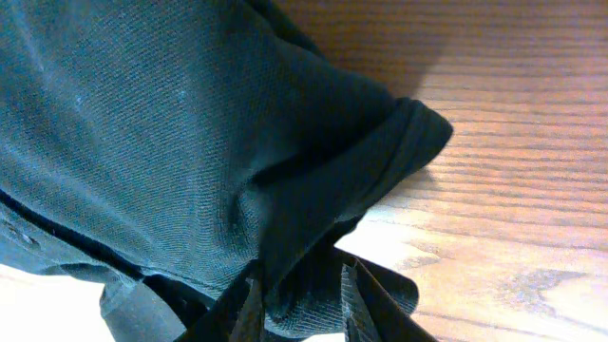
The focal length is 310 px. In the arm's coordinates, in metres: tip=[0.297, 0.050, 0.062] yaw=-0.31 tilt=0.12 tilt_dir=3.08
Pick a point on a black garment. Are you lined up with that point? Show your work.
Black garment: at (205, 152)
Where the gripper would land: (318, 171)
Offset right in the picture ≈ -0.030 m
Offset up in the picture ≈ 0.038 m
Picture right, in the arm's axes = (cos(yaw), sin(yaw)) = (cos(-0.31), sin(-0.31)) = (0.952, -0.305)
Picture up, in the arm's axes = (-sin(yaw), cos(yaw)) = (0.305, 0.952)
Move = offset right × picture right + offset up × picture up = -0.030 × (0.952, -0.305) + 0.038 × (0.305, 0.952) = (-0.017, 0.045) m
Target = tip + move = (0.297, 0.050) + (-0.017, 0.045) = (0.280, 0.095) m
Length of the move = √((-0.017)² + 0.045²) = 0.048 m
Lined up (within 0.02 m)? 0.048 ≥ 0.02, so no
